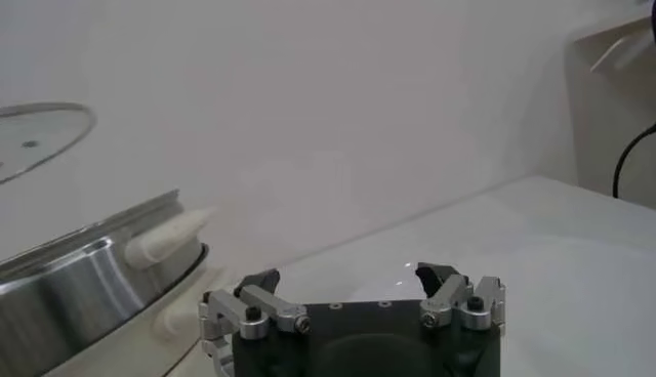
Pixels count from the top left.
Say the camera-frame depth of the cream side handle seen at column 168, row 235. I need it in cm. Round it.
27
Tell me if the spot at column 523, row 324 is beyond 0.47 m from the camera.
no
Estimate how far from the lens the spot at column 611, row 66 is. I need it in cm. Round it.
53
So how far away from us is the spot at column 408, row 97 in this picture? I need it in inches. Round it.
22
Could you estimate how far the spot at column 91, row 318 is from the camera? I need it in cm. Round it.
25
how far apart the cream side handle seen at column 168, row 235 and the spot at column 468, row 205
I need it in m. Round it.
0.49
